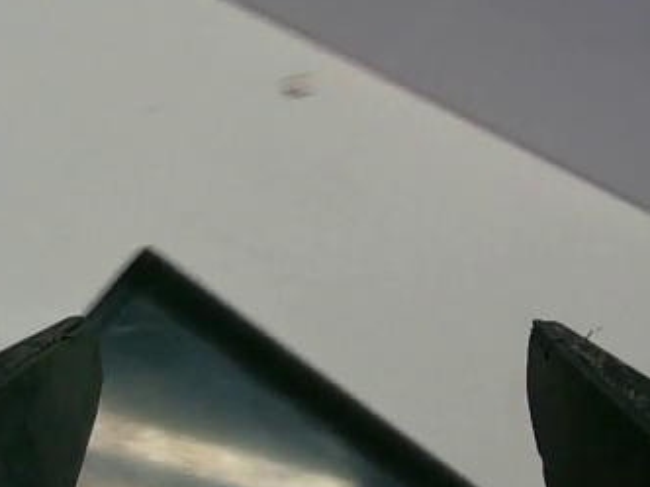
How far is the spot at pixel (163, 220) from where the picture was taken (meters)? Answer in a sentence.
The spot at pixel (163, 220) is at a depth of 0.523 m.
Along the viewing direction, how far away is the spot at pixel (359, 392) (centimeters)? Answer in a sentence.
Along the camera's viewing axis, the spot at pixel (359, 392) is 53.4 cm out.
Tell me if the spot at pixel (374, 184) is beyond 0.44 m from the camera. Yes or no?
Yes.
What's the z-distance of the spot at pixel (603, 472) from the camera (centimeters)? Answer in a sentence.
From where the picture was taken, the spot at pixel (603, 472) is about 10.4 cm away.
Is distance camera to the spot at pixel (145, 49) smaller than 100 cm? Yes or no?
Yes.
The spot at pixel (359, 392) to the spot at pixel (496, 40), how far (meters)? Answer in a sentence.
As the crow flies, the spot at pixel (359, 392) to the spot at pixel (496, 40) is 0.297 m.
